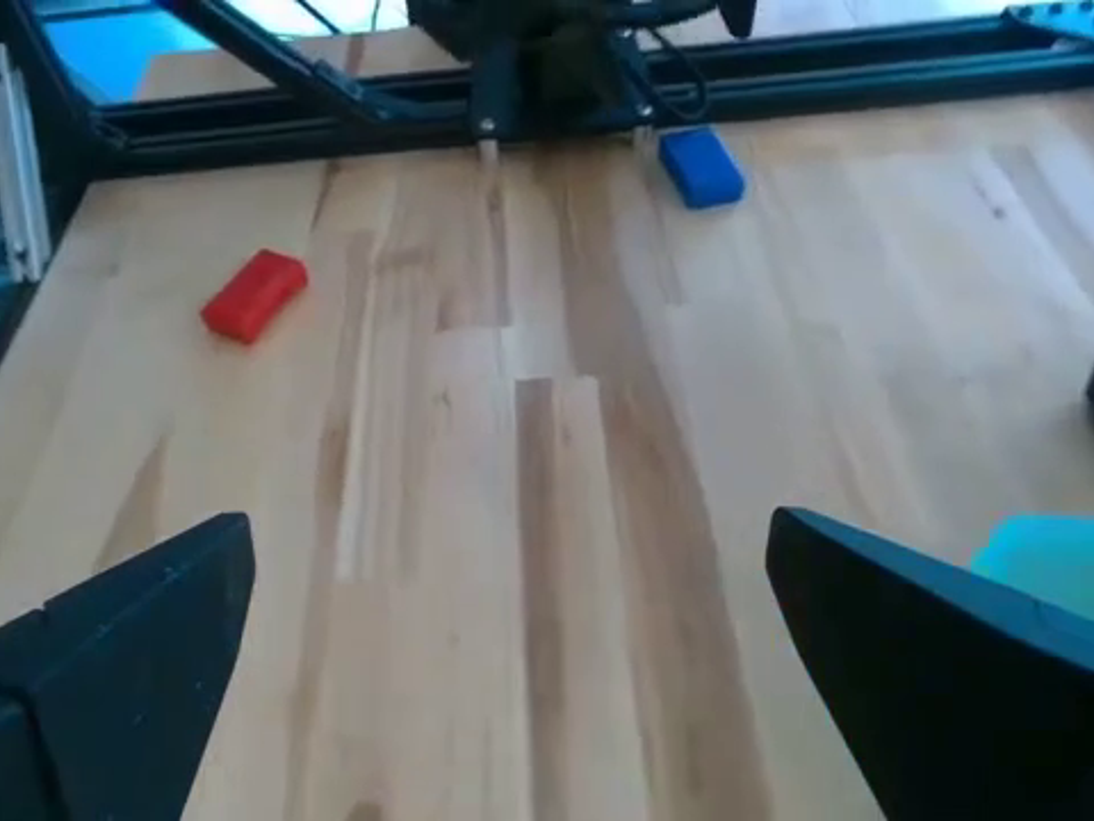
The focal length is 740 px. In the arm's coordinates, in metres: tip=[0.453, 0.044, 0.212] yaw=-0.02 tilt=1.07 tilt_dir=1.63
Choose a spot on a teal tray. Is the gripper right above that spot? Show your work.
Teal tray: at (1081, 555)
Going straight down, the gripper lands: below the image
Gap right in the image: about 0.188 m
Gap up in the image: about 0.073 m
Image right, in the arm's axes = (cos(yaw), sin(yaw)) = (cos(-0.02), sin(-0.02)) = (1.000, -0.020)
Image up, in the arm's axes = (-sin(yaw), cos(yaw)) = (0.020, 1.000)
Move = gap right * image right + gap up * image up = 0.188 * (1.000, -0.020) + 0.073 * (0.020, 1.000) = (0.189, 0.069) m
Target = tip + move = (0.453, 0.044) + (0.189, 0.069) = (0.642, 0.113) m
Distance to move = sqrt(0.189^2 + 0.069^2) = 0.201 m
Lined up (within 0.02 m)? 0.201 >= 0.02, so no
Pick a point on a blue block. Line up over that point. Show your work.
Blue block: at (700, 167)
Going straight down, the gripper lands: below the image
Gap right in the image: about 0.118 m
Gap up in the image: about 0.364 m
Image right, in the arm's axes = (cos(yaw), sin(yaw)) = (cos(-0.02), sin(-0.02)) = (1.000, -0.020)
Image up, in the arm's axes = (-sin(yaw), cos(yaw)) = (0.020, 1.000)
Move = gap right * image right + gap up * image up = 0.118 * (1.000, -0.020) + 0.364 * (0.020, 1.000) = (0.125, 0.362) m
Target = tip + move = (0.453, 0.044) + (0.125, 0.362) = (0.578, 0.406) m
Distance to move = sqrt(0.125^2 + 0.362^2) = 0.383 m
Lined up already (within 0.02 m)? 0.383 >= 0.02, so no
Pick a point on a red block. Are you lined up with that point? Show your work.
Red block: at (256, 297)
Going straight down, the gripper lands: below the image
Gap right in the image: about -0.159 m
Gap up in the image: about 0.279 m
Image right, in the arm's axes = (cos(yaw), sin(yaw)) = (cos(-0.02), sin(-0.02)) = (1.000, -0.020)
Image up, in the arm's axes = (-sin(yaw), cos(yaw)) = (0.020, 1.000)
Move = gap right * image right + gap up * image up = -0.159 * (1.000, -0.020) + 0.279 * (0.020, 1.000) = (-0.153, 0.282) m
Target = tip + move = (0.453, 0.044) + (-0.153, 0.282) = (0.300, 0.326) m
Distance to move = sqrt((-0.153)^2 + 0.282^2) = 0.321 m
Lined up (within 0.02 m)? 0.321 >= 0.02, so no
